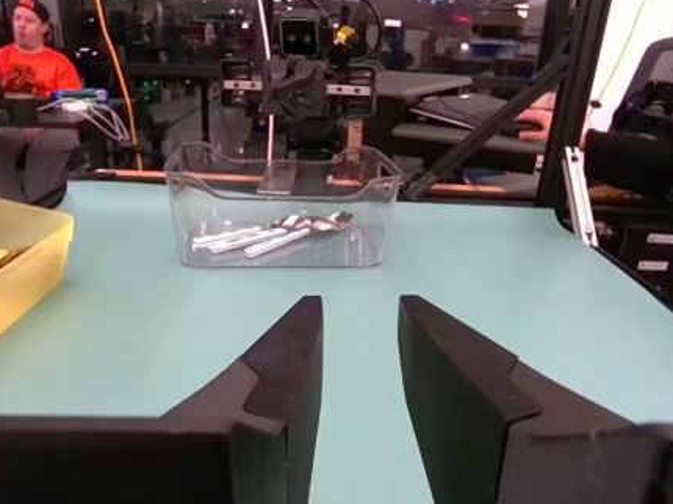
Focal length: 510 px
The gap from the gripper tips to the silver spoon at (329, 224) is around 433 millimetres.
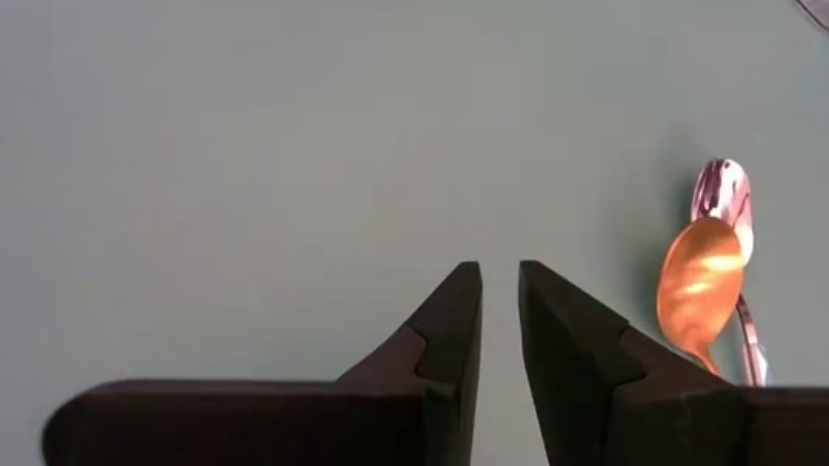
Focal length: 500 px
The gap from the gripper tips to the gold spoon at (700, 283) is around 106 millimetres.
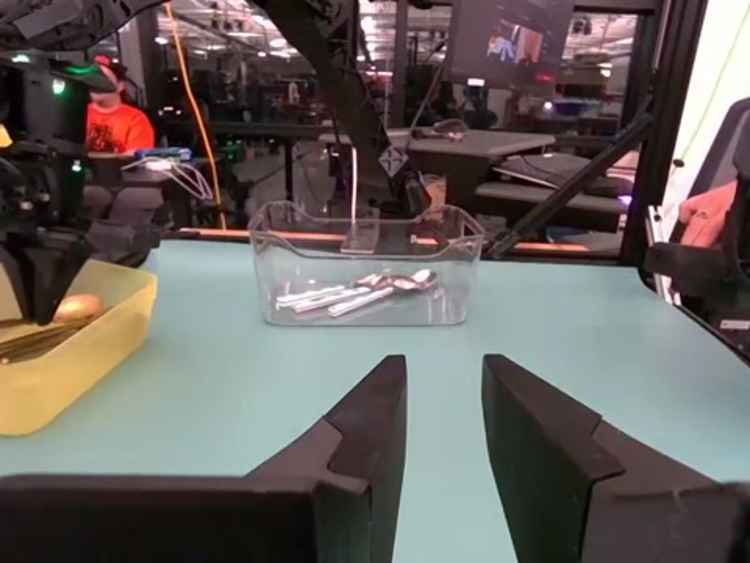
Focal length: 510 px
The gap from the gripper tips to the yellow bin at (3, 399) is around 359 millimetres.
